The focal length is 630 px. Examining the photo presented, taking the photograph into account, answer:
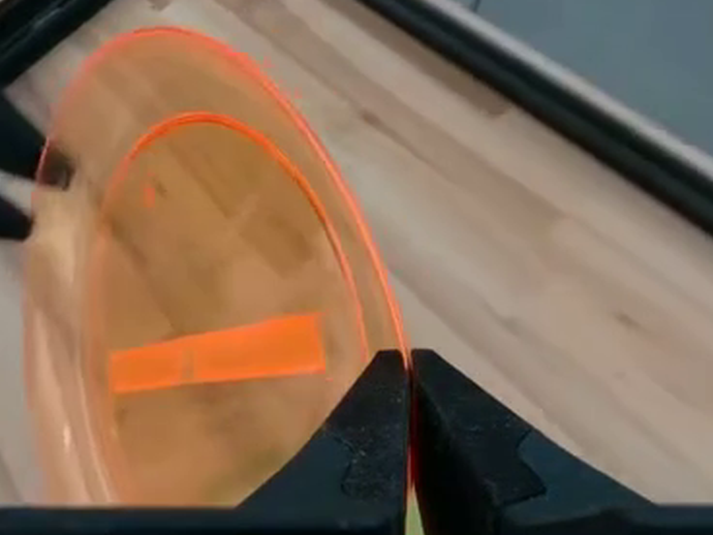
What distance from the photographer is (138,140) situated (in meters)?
0.181

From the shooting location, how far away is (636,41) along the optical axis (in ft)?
4.607

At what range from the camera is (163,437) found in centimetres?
17.2

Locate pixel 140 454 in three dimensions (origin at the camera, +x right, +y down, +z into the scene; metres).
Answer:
(-0.061, 0.052, 0.176)

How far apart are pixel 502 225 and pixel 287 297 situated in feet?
0.784

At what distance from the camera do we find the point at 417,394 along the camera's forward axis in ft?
0.293

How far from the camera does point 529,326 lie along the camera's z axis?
13.33 inches

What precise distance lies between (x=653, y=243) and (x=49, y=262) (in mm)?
296

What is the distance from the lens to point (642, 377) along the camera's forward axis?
314 millimetres

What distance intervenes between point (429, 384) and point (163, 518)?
0.058 metres

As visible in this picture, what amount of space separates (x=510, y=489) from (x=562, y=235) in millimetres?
314

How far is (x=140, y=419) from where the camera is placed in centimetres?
17.6

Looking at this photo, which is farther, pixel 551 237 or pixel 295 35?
pixel 295 35

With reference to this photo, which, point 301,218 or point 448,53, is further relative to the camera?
point 448,53

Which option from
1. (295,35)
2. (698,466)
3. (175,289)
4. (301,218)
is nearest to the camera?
(301,218)

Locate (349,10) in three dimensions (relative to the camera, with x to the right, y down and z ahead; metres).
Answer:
(-0.005, -0.195, 0.477)

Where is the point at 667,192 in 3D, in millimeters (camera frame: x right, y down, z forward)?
(169, -41, 342)

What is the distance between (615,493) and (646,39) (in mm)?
1569

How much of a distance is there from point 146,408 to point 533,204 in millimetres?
264

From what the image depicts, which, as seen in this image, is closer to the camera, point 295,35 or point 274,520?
point 274,520

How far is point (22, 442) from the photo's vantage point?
1.266ft

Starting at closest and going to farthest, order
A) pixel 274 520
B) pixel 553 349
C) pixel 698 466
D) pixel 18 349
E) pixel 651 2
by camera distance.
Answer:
pixel 274 520, pixel 698 466, pixel 553 349, pixel 18 349, pixel 651 2

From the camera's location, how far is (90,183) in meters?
0.190
